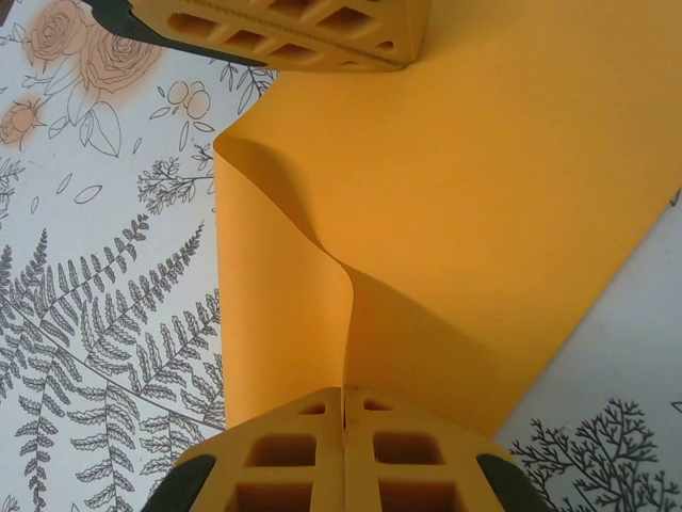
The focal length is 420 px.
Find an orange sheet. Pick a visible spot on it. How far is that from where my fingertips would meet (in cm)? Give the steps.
Where the fingertips would meet: at (344, 408), depth ≈ 9.4 cm
Orange sheet: at (427, 219), depth ≈ 9.6 cm
Forward = object depth − fingertip depth = 9.6 − 9.4 = 0.2 cm
Right of the fingertips ≈ 1.9 cm
Down from the fingertips ≈ -4.2 cm
Straight-line distance = √(forward² + right² + down²) = √(0.2² + 1.9² + (-4.2)²) = 4.6 cm
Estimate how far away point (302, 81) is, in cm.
11.4
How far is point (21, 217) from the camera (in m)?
0.152
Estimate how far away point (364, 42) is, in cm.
8.8
